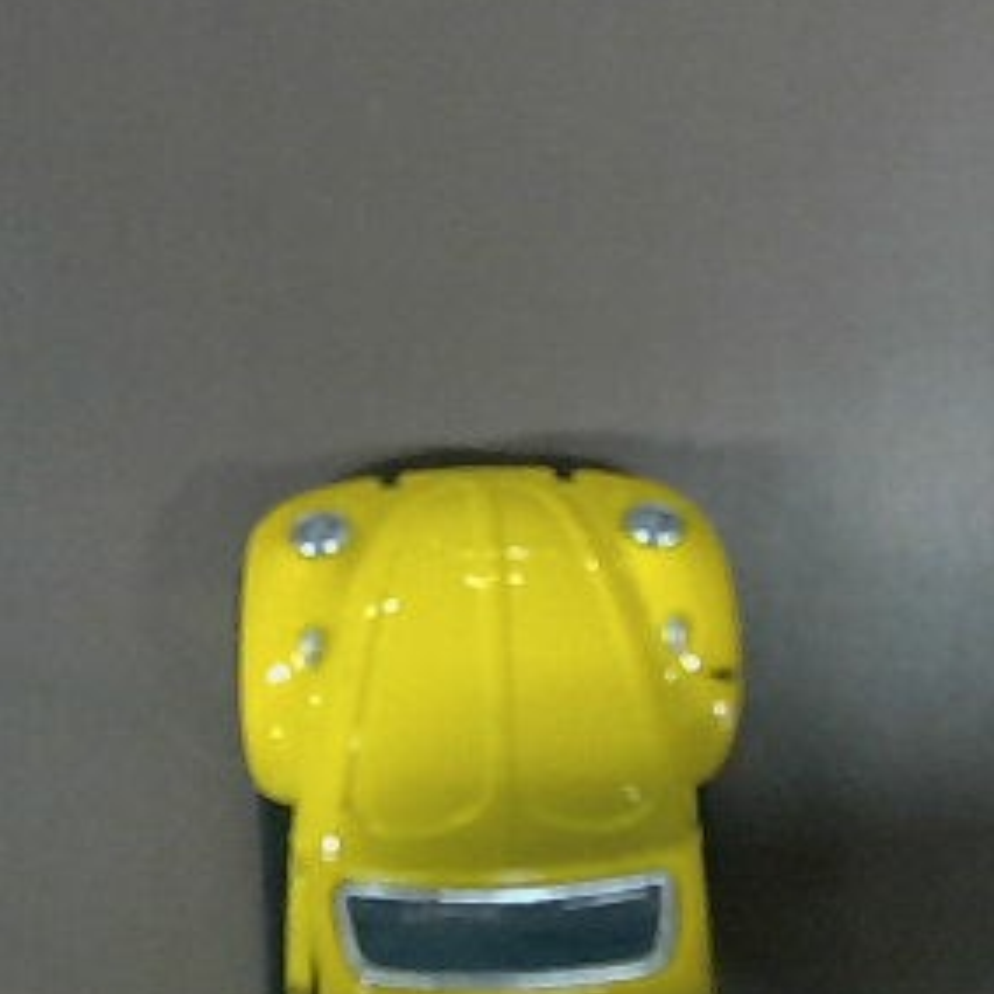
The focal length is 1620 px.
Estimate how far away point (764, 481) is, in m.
0.173
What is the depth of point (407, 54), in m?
0.167
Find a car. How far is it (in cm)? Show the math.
Location: (484, 642)
Edge pixels: (288, 904), (705, 904)
Span in pixels = 705 - 288 = 417 px
Actual span ≈ 3.7 cm
Depth = focal length · actual span / span in pixels = 1620 · 3.7 / 417 = 14.4 cm
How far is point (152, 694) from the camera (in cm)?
17.5
